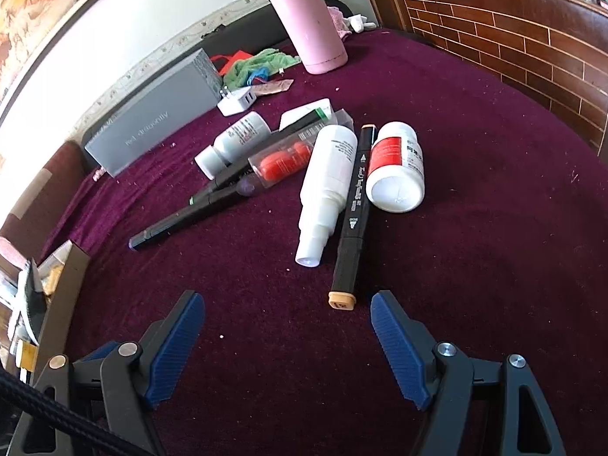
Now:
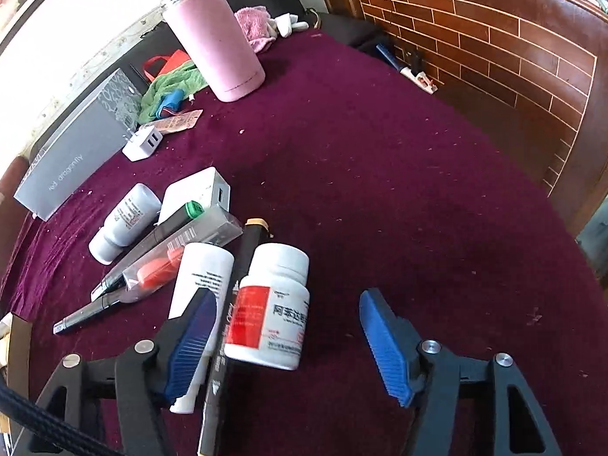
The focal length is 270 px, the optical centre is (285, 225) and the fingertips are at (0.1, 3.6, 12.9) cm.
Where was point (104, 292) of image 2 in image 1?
[212, 191]
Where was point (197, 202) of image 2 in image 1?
[322, 111]
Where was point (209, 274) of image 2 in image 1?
[345, 142]
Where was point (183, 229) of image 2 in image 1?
[313, 124]
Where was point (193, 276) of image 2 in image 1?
[333, 142]
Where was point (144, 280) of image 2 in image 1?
[267, 170]
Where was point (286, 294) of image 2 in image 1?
[412, 142]
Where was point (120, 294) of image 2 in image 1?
[235, 187]
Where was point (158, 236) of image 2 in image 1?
[287, 132]
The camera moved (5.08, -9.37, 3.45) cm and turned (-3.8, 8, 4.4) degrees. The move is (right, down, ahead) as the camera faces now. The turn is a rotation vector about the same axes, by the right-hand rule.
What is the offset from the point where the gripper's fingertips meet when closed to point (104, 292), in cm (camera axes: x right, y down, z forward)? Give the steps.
In image 1: (212, 191)
Lens distortion: too large to triangulate
Depth ~ 18.2 cm
Right of the camera ~ -15.0 cm
Down from the camera ~ 5.5 cm
From the fingertips = (right, down, depth) - fingertips = (-15.0, 5.5, 18.2) - (0.1, 3.6, 12.9) = (-15.1, 1.9, 5.3) cm
Between the fingers? no
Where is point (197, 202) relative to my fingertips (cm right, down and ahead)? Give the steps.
In image 1: (322, 111)
Lens distortion: too large to triangulate
Depth ~ 16.8 cm
Right of the camera ~ -5.7 cm
Down from the camera ~ -1.5 cm
From the fingertips = (right, down, depth) - fingertips = (-5.7, -1.5, 16.8) - (0.1, 3.6, 12.9) = (-5.8, -5.1, 3.9) cm
Between the fingers? no
